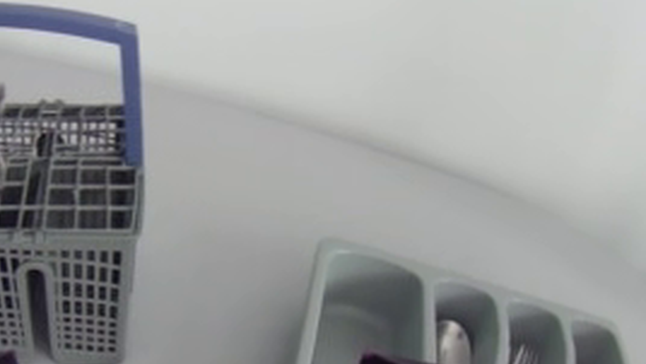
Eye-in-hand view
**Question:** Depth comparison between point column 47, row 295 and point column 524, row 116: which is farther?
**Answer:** Point column 524, row 116

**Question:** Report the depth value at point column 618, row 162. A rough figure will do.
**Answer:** 0.67 m

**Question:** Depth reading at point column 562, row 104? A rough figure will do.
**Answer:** 0.64 m

